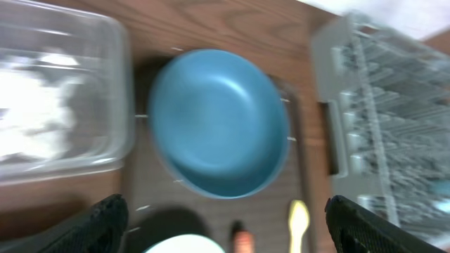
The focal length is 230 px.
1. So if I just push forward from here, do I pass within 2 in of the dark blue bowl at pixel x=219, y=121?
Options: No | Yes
No
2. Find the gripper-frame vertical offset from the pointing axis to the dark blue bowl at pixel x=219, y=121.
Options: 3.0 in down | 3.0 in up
3.0 in down
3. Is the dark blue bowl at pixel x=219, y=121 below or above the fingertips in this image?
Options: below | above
above
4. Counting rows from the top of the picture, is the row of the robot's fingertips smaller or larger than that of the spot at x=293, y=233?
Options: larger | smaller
smaller
